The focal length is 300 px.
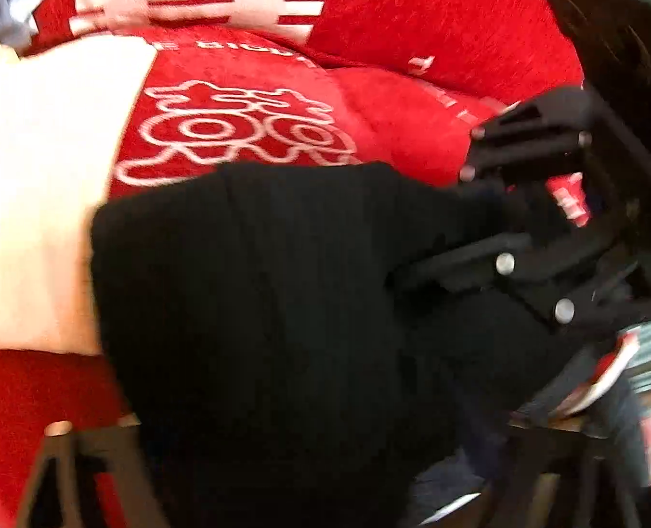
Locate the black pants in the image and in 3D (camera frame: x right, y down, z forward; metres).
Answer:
(266,324), at (-0.020, 0.021, 0.099)

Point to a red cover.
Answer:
[372,20]

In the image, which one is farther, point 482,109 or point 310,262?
point 482,109

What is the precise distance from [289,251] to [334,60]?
0.42m

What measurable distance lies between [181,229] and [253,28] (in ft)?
1.26

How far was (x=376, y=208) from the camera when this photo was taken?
0.14 m

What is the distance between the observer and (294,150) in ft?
0.63

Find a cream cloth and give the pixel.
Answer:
[20, 199]

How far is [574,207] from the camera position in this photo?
379 millimetres

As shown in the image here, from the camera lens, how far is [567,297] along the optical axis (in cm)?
7.9

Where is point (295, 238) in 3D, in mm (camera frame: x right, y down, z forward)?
(-11, -10, 113)

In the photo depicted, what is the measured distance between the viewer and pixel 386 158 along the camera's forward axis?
0.26 metres

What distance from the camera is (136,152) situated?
137 millimetres

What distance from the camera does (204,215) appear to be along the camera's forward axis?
102 mm

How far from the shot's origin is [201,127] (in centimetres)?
16.6

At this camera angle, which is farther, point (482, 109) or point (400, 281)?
point (482, 109)

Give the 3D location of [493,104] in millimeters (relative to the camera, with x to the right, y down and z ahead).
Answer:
(344, -333, 479)

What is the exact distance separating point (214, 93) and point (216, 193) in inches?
5.68

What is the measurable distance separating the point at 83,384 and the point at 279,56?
37.1 cm
